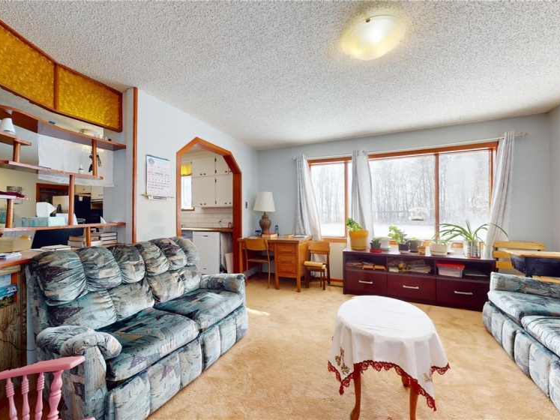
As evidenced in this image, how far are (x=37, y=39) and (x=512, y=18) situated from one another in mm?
3252

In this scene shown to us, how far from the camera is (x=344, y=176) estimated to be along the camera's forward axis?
174 inches

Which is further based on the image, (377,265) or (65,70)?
(377,265)

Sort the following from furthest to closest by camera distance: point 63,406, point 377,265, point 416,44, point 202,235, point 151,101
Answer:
point 202,235 → point 377,265 → point 151,101 → point 416,44 → point 63,406

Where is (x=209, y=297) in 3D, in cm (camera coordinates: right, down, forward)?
(-65, 80, 227)

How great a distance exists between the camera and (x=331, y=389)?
174cm

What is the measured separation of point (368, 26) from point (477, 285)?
3139 mm

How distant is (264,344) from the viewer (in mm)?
2313

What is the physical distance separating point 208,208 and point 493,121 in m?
4.77

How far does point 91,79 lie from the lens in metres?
2.32

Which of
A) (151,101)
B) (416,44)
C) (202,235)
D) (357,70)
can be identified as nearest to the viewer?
(416,44)

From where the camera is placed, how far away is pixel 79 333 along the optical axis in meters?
1.39

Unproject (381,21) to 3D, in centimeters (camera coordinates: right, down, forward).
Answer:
(64, -120, 159)

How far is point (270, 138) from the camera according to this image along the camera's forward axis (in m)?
4.21

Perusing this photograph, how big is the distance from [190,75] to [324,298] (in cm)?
316

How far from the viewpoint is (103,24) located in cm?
163

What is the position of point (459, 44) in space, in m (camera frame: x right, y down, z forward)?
(1.33, -1.23, 1.88)

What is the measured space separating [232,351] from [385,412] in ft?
4.11

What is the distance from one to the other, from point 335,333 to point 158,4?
91.1 inches

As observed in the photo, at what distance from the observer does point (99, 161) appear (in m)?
2.47

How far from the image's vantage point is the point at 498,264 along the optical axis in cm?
318

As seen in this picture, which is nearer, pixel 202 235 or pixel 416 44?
pixel 416 44
